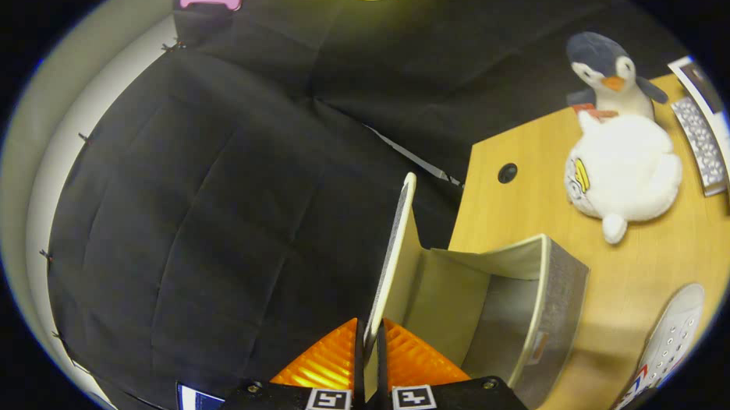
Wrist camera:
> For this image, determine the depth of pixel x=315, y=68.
About 73.1 cm.
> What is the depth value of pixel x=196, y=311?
65.1 cm.
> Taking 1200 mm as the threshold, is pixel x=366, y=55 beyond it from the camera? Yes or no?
No
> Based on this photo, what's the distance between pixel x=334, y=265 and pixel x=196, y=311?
Straight line: 54.1 cm.
